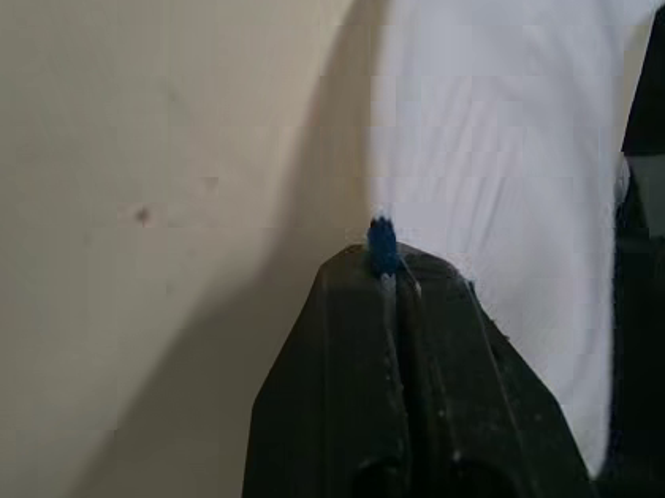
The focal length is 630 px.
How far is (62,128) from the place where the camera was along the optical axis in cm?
8.3

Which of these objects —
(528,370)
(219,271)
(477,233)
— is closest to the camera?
(528,370)

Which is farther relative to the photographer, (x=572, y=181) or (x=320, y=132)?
(x=572, y=181)

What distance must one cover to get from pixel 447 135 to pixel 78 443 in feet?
0.265

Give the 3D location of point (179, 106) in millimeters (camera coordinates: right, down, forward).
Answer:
(-23, -22, 93)

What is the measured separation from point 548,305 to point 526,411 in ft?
0.246

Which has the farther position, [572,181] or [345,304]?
[572,181]

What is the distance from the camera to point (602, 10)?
0.568ft

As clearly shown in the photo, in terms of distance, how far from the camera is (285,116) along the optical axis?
4.02 inches

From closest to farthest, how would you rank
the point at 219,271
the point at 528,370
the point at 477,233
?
the point at 528,370 < the point at 219,271 < the point at 477,233

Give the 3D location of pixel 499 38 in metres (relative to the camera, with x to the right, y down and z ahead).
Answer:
(0.037, -0.046, 0.134)

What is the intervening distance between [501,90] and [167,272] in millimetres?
81

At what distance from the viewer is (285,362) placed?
0.228ft

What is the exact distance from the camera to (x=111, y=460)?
3.04 inches

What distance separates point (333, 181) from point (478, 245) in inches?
1.32

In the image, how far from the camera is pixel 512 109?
130 millimetres

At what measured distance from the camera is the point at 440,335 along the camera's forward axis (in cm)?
6.8

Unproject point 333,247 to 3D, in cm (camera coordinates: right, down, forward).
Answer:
(0.0, 0.0, 10.2)

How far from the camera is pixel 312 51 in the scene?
0.351 feet

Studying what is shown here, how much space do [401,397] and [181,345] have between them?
0.037 metres

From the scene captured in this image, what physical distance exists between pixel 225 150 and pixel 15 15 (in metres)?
0.035

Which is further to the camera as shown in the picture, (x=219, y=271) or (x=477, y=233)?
(x=477, y=233)

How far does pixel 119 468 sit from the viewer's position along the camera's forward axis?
7.7cm
